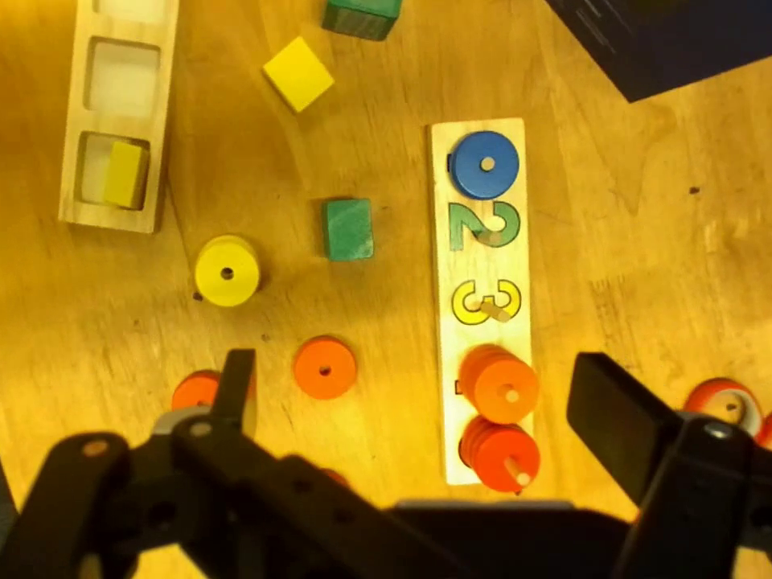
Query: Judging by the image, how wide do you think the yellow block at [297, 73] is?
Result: 28 millimeters
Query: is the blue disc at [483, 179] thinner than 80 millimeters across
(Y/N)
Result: Y
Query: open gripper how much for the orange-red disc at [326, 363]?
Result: 38 millimeters
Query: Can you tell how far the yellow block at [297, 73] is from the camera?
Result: 324 millimeters
